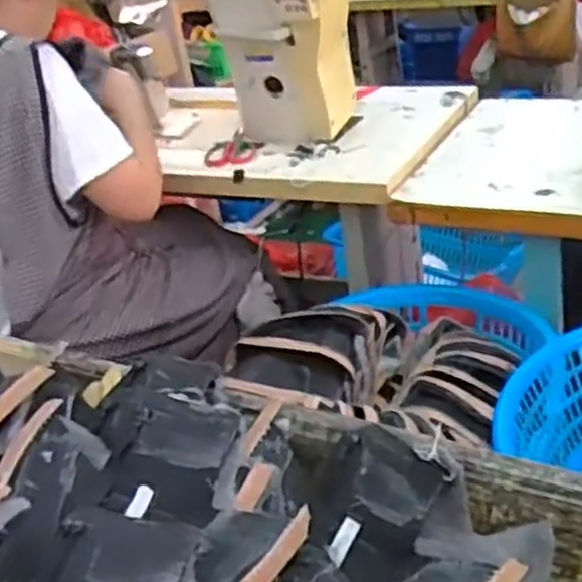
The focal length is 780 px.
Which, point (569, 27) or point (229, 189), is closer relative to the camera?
point (229, 189)

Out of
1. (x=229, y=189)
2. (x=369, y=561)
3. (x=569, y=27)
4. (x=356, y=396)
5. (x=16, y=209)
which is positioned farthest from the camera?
(x=569, y=27)

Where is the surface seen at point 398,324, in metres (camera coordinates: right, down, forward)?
(0.171, 0.053, 1.226)

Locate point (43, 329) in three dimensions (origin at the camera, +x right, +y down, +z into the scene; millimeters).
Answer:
(-397, 62, 1288)

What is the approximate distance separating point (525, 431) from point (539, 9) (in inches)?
80.95

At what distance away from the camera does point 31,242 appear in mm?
1233

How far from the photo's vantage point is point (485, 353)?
3.718ft

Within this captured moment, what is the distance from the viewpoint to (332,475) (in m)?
0.625

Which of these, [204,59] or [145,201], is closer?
[145,201]

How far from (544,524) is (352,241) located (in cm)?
96.1

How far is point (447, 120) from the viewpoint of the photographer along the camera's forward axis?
147.2 cm

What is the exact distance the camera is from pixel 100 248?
1347mm

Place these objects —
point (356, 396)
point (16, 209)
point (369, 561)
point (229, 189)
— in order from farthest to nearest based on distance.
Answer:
point (229, 189) > point (16, 209) > point (356, 396) > point (369, 561)

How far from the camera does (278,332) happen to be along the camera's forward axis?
1145 millimetres

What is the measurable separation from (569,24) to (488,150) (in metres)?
1.499

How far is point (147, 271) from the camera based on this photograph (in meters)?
1.418

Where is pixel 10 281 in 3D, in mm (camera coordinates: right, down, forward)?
(-439, -14, 1257)

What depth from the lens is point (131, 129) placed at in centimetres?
127.0

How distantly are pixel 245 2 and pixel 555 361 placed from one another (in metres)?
0.799

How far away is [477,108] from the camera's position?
1.552 metres

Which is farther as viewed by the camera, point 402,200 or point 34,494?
point 402,200

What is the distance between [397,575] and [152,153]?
2.931 ft

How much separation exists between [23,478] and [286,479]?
0.660 ft
